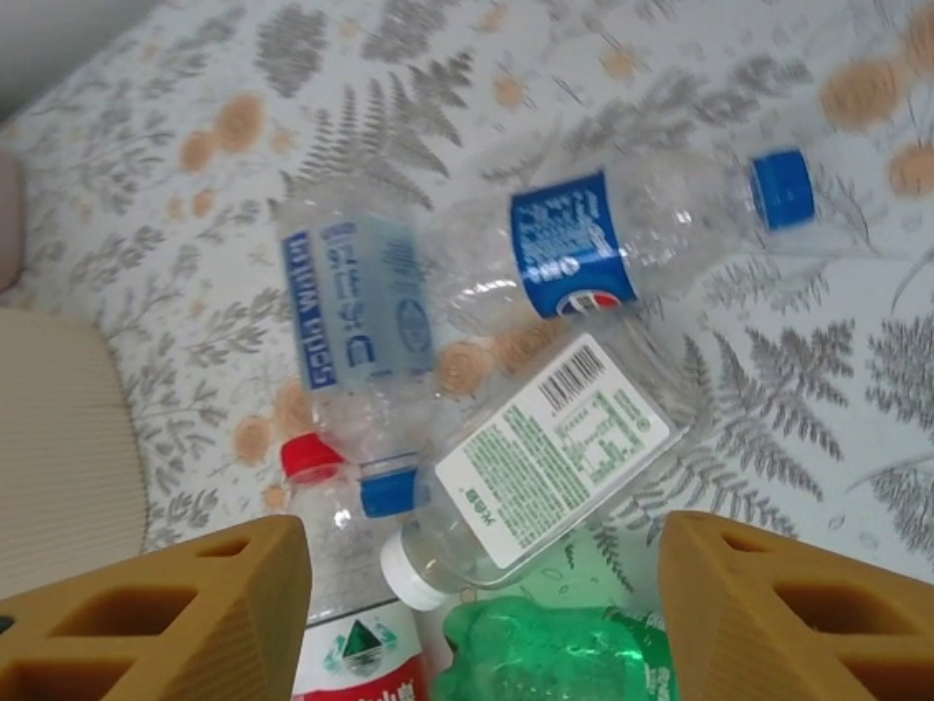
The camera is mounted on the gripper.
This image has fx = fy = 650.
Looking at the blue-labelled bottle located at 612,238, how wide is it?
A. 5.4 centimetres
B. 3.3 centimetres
A
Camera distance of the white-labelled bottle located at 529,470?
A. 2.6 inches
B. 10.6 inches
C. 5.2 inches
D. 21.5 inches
B
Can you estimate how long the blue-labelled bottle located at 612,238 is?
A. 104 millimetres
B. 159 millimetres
B
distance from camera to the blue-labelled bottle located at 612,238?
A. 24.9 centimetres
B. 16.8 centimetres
A
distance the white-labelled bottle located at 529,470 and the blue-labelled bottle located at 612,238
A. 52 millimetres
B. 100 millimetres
B
